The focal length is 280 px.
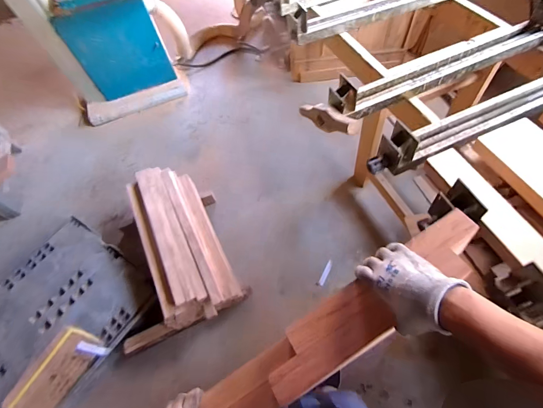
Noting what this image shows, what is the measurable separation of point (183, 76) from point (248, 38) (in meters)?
0.685

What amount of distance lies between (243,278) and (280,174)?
2.307ft

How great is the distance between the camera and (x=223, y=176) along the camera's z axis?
6.225 ft

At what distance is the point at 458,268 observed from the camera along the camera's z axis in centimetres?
43.8

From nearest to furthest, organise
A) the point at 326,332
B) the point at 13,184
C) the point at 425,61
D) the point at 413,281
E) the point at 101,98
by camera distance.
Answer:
the point at 413,281
the point at 326,332
the point at 425,61
the point at 13,184
the point at 101,98

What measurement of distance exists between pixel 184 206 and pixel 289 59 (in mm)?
1349

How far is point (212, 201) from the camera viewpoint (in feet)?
5.743

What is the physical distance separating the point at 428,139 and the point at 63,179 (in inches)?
89.25

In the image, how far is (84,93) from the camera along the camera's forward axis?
216.8cm

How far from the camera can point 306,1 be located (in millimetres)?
1430

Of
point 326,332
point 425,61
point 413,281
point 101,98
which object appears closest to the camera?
point 413,281

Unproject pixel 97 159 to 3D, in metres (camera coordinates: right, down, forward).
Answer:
(-1.219, -0.311, 2.075)

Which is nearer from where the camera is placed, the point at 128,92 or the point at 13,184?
the point at 13,184

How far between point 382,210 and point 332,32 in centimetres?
91.1

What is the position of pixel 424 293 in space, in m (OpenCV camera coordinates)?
(0.209, 0.121, 0.373)

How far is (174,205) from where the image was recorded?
1.429 metres

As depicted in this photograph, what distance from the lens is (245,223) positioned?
174.4cm

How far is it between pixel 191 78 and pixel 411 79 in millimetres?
1838

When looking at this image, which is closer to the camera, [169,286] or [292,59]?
[169,286]

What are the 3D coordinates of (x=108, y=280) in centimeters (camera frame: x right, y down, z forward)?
(-84.3, 39.9, 151.4)

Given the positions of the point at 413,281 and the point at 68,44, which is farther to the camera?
the point at 68,44

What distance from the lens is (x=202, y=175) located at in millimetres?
1910

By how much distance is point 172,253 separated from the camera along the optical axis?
1310 mm
